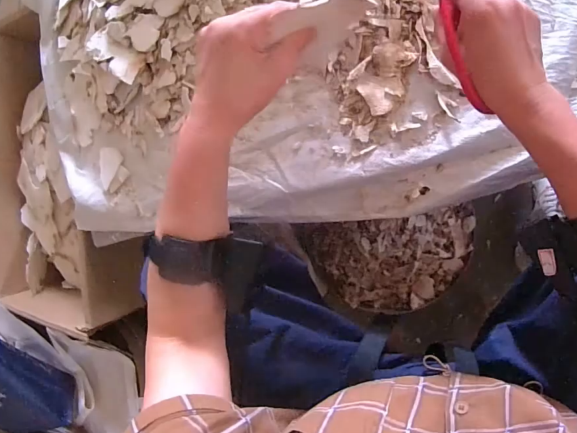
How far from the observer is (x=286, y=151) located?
1.541ft

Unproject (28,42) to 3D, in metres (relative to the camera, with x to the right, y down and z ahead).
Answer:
(-0.641, -0.418, 0.770)

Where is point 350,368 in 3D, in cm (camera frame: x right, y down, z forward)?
(6.8, 17.0, 42.7)

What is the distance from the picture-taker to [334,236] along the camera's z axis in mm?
701

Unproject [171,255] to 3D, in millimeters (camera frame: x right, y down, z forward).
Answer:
(-92, 31, 309)

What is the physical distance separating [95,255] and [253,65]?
48.0 centimetres

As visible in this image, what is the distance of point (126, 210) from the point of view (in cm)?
55.5

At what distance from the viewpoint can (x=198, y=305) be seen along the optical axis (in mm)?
316

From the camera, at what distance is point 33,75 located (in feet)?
2.582

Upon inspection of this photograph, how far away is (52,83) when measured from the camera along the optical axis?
583mm

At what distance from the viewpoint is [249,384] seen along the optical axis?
367 mm

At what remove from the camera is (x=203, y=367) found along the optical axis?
1.011 feet

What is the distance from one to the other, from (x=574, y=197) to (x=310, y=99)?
12.15 inches

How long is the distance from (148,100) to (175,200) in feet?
0.962

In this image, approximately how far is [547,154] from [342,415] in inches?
8.98

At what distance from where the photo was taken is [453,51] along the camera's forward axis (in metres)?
0.233

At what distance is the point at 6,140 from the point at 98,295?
461 mm
